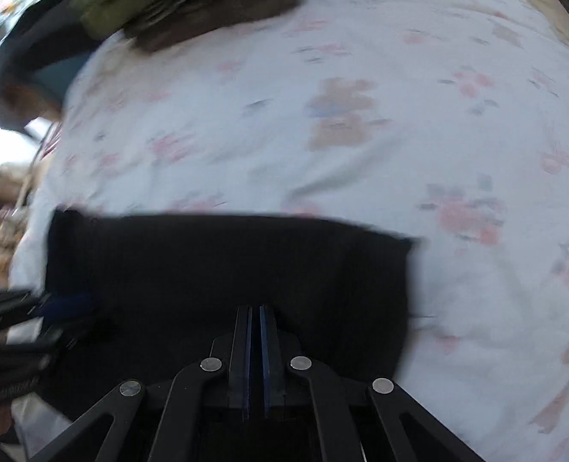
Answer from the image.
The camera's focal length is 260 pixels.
[INFO] the pants seen at (223, 270) distance from viewpoint: 0.13 metres
[INFO] the spot at (453, 156) distance from viewpoint: 0.14 metres
[INFO] depth of the bed seen at (437, 133): 0.14 metres
[INFO] the pants seen at (223, 270) / the bed seen at (437, 133) distance: 0.16 metres
[INFO] the spot at (200, 347) z-depth: 0.13 metres
[INFO] the spot at (200, 347) / the spot at (468, 150) distance: 0.20 metres
[INFO] the spot at (239, 404) distance from lens: 0.06 metres
